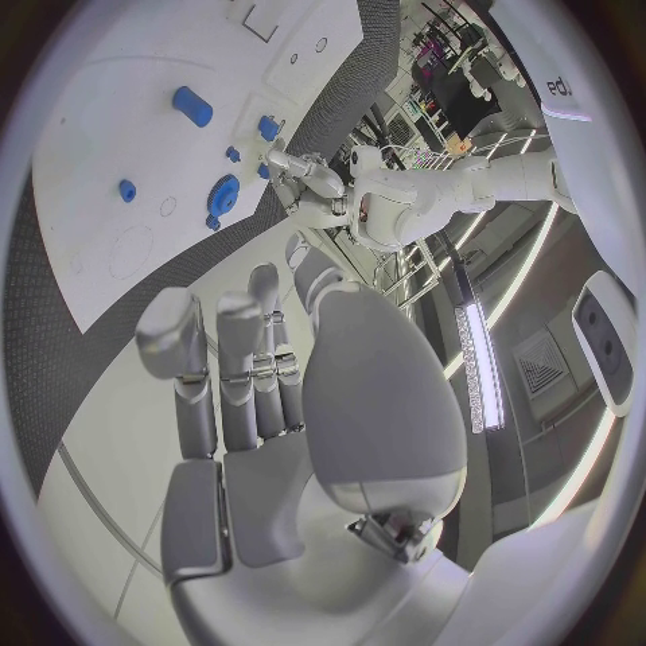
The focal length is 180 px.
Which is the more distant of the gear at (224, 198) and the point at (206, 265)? point at (206, 265)
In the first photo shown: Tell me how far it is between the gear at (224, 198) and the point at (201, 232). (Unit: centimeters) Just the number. 7.3
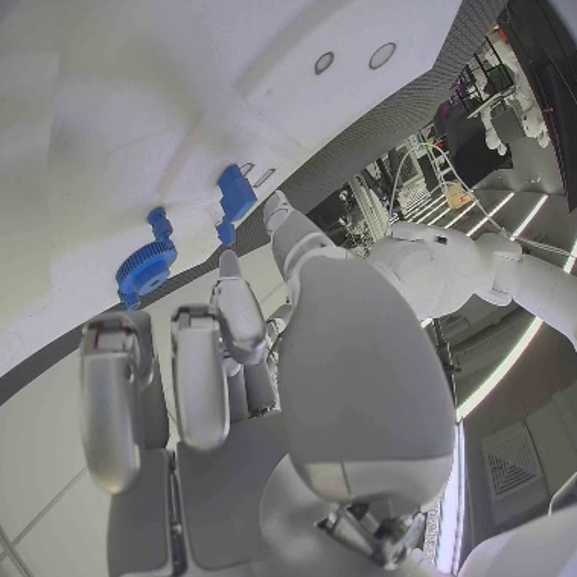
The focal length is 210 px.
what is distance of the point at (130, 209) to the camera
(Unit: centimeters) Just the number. 9.9
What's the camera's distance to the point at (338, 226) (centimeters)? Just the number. 182.8
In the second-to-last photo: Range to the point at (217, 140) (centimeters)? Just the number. 16.1
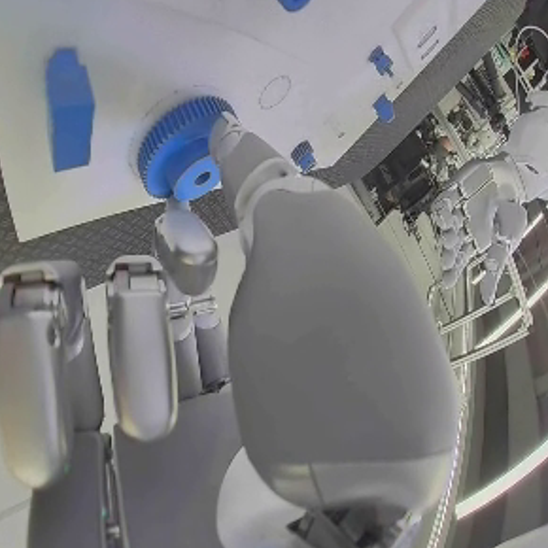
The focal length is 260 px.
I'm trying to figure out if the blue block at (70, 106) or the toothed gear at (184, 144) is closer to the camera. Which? blue block
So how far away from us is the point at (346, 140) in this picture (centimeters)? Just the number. 32.7
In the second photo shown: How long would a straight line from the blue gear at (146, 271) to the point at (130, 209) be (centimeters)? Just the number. 7.2
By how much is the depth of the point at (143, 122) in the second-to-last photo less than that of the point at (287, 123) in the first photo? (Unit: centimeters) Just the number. 17.4
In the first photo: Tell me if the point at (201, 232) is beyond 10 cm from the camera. Yep
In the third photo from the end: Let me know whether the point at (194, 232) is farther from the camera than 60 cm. Nope
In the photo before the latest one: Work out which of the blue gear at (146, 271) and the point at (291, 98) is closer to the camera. point at (291, 98)
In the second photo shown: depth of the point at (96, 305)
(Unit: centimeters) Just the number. 15.4
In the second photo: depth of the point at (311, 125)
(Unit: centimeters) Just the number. 14.6
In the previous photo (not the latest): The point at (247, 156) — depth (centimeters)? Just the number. 13.3
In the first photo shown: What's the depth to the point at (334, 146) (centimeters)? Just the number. 51.9
